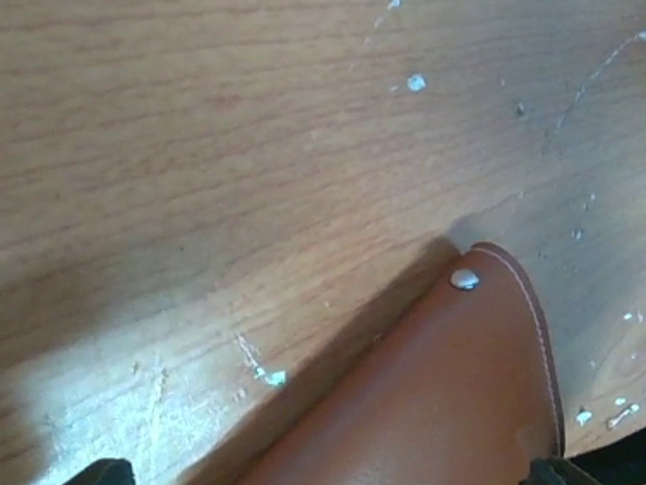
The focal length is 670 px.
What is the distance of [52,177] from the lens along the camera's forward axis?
0.097 m

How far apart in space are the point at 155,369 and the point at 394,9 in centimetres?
9.0

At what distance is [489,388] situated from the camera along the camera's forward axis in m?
0.162

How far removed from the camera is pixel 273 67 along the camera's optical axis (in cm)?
12.3

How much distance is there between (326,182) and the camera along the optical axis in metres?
0.136

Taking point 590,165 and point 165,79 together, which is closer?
point 165,79

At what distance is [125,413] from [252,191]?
0.045 meters

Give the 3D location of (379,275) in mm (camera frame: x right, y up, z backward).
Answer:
(13, -7, -152)

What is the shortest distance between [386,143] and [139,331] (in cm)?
6.9

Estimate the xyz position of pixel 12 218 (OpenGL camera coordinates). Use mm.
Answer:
(-43, 3, -93)

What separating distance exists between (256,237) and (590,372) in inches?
6.69

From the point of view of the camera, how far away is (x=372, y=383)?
0.141 meters

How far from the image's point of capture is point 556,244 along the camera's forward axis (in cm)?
21.2

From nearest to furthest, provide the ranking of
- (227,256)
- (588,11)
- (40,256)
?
(40,256) < (227,256) < (588,11)

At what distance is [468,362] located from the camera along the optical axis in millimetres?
156

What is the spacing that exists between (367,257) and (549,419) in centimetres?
7.7

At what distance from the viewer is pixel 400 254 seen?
0.156 m

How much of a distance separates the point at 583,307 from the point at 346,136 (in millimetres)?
134

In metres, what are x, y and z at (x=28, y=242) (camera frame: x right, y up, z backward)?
(-0.042, 0.000, -0.095)

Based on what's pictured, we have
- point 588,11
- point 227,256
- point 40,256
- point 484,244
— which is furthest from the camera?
point 588,11

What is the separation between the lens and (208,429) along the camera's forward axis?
0.122m

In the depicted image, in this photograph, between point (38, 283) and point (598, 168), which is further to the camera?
point (598, 168)
